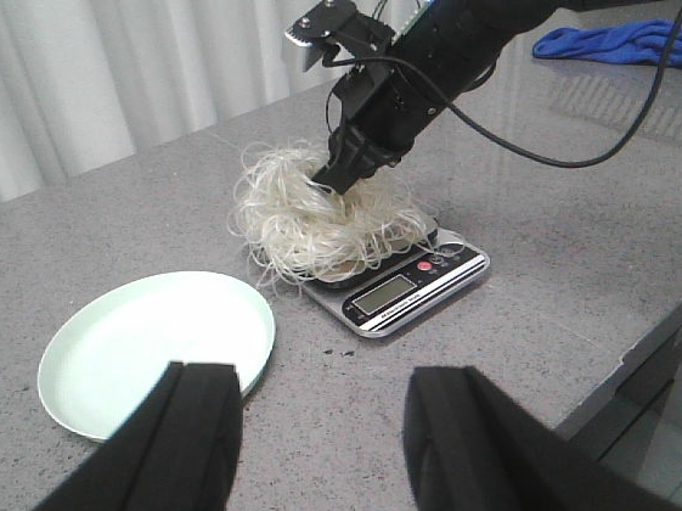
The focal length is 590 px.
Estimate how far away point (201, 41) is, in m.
0.811
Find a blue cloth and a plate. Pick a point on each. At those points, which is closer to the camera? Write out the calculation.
Blue cloth: at (623, 44), depth ≈ 93.1 cm
Plate: at (142, 347), depth ≈ 49.3 cm
Compare the depths: 49.3 < 93.1
Closer to the camera: plate
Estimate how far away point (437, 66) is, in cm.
39.9
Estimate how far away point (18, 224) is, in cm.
68.7
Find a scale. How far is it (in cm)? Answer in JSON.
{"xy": [405, 288], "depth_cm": 49.6}
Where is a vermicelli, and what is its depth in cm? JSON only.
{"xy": [326, 226], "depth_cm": 50.3}
